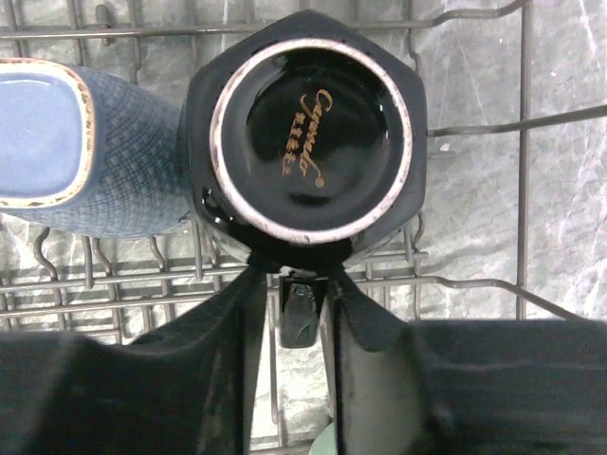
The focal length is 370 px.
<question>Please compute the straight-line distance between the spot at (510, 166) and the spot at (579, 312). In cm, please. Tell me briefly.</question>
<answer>10.7 centimeters or so.</answer>
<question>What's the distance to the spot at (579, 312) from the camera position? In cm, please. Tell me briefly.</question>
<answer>Estimated at 23.7 centimeters.</answer>
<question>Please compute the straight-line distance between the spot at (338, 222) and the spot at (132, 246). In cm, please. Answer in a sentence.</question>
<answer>I get 14.8 centimeters.</answer>
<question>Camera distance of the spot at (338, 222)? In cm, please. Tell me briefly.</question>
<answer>About 10.7 centimeters.</answer>
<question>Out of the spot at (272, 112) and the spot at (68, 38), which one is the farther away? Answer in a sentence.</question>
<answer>I'd go with the spot at (68, 38).</answer>
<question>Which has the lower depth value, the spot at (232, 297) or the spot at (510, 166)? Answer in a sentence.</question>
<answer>The spot at (232, 297) is closest.</answer>
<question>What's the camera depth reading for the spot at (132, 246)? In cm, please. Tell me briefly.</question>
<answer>20.8 centimeters, roughly.</answer>
